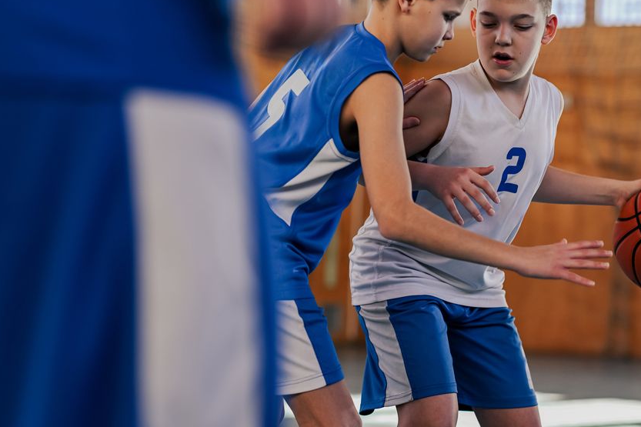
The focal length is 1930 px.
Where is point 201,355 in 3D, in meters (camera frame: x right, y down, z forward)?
(-0.12, 0.14, 1.92)

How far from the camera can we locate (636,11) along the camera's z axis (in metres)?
19.5

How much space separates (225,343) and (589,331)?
17.7m

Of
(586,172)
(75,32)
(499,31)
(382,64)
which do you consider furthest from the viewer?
(586,172)

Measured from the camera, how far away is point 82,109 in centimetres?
185

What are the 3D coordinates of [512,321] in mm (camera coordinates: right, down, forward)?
(611, 344, 6138)

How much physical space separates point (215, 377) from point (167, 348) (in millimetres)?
66

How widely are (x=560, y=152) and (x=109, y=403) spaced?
18.3m

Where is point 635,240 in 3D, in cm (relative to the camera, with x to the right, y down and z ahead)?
(94, 8, 578)

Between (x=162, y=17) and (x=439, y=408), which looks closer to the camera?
(x=162, y=17)

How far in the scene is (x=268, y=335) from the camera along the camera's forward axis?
2.05 metres

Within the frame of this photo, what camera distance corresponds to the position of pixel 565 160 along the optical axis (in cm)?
1985

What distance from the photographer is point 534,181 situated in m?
6.34

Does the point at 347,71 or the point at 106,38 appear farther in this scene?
the point at 347,71

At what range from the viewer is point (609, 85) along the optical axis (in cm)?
1959

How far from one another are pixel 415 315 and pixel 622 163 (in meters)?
14.1

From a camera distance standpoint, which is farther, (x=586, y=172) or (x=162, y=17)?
(x=586, y=172)

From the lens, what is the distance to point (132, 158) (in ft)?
6.14

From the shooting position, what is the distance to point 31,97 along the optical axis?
1.83 meters

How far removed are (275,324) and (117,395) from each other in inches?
11.8

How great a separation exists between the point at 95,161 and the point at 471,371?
164 inches

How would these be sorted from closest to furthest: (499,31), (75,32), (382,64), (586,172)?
(75,32) → (382,64) → (499,31) → (586,172)

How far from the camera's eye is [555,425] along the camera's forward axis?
35.4 feet
